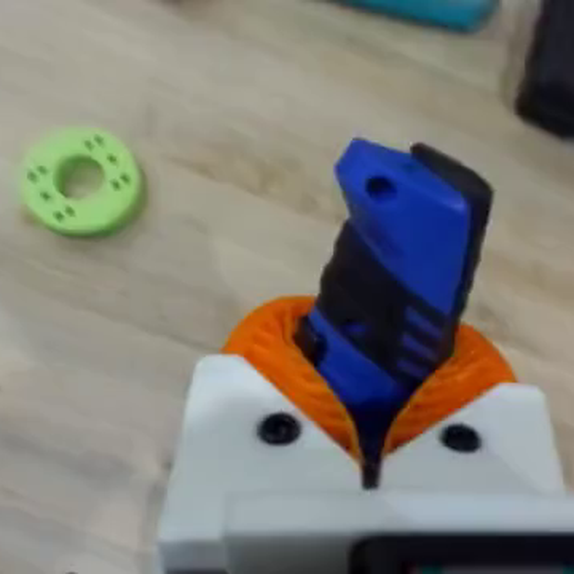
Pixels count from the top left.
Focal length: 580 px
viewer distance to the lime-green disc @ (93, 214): 45.0cm
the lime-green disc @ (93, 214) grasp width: 8.9cm
